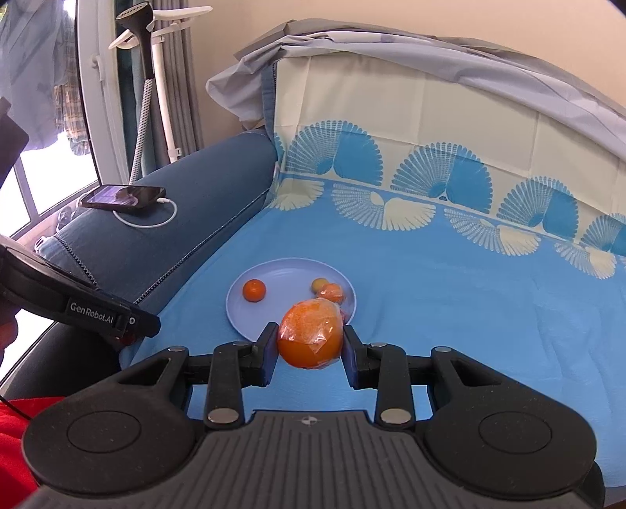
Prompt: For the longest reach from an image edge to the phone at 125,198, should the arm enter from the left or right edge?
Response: right

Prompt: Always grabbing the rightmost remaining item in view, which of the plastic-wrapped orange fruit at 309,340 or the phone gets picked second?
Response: the phone

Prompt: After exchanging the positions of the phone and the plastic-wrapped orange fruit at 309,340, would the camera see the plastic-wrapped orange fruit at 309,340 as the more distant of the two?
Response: yes

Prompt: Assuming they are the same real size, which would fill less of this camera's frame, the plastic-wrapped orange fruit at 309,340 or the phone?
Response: the phone

